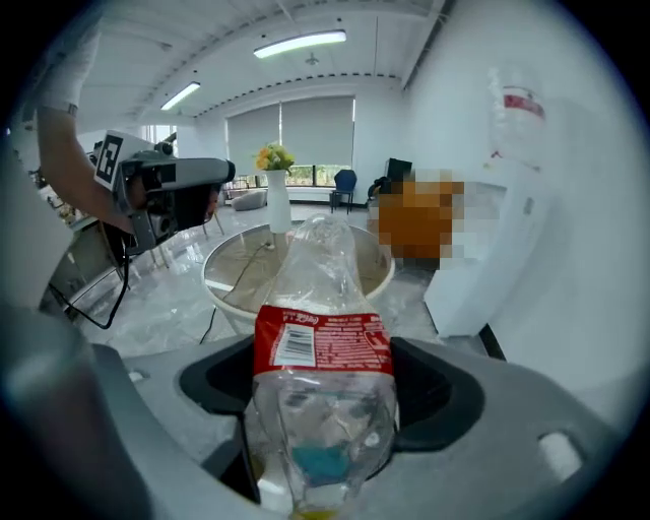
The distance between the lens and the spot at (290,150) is 3.31 m.
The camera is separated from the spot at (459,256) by 0.58 m.
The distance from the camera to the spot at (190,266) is 1.20 m.
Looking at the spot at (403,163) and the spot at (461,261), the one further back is the spot at (403,163).
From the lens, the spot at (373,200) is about 2.06 m away.
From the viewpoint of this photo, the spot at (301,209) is 3.26 m away.
